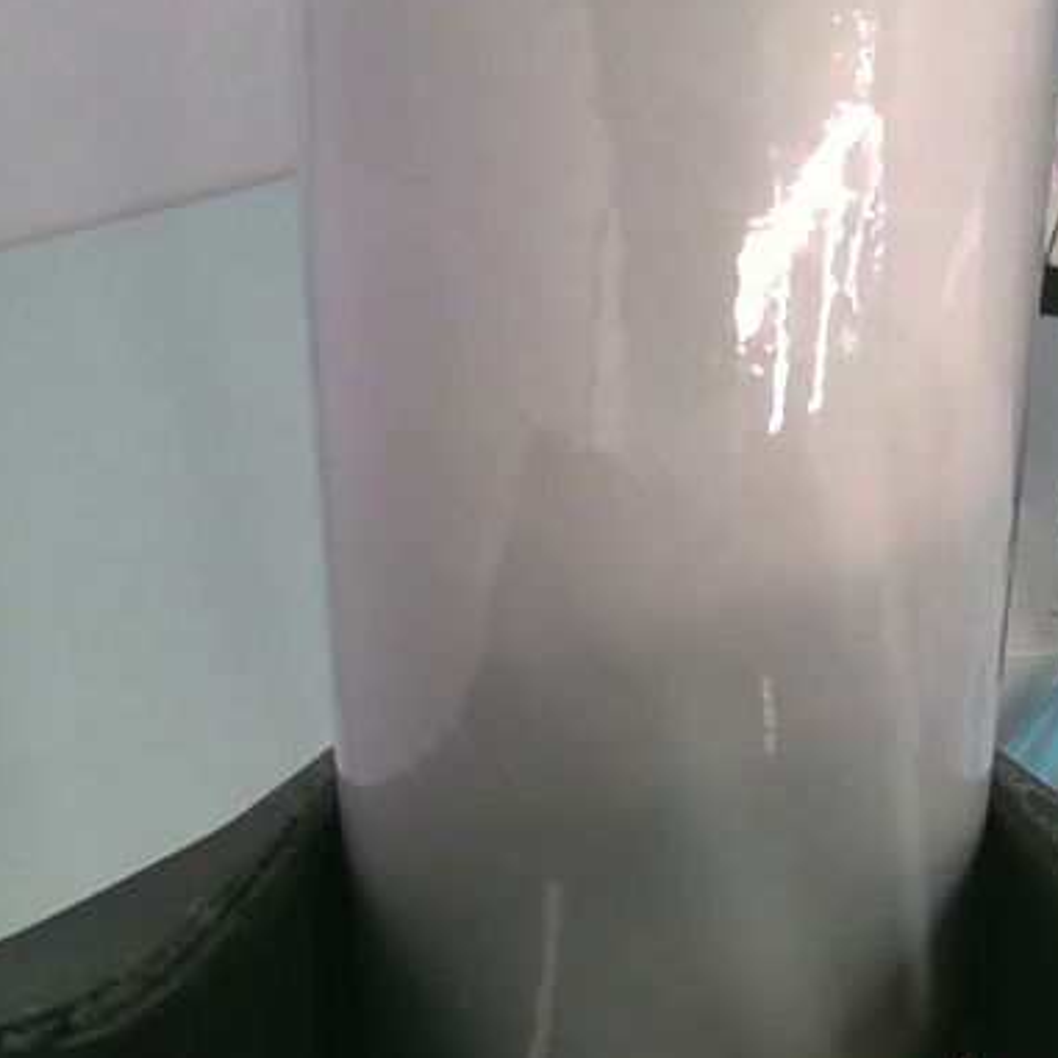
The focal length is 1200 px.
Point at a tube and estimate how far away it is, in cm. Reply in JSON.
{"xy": [678, 170], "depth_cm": 7.7}
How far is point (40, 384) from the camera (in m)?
0.514
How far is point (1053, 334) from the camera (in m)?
0.505
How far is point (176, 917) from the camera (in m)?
0.088
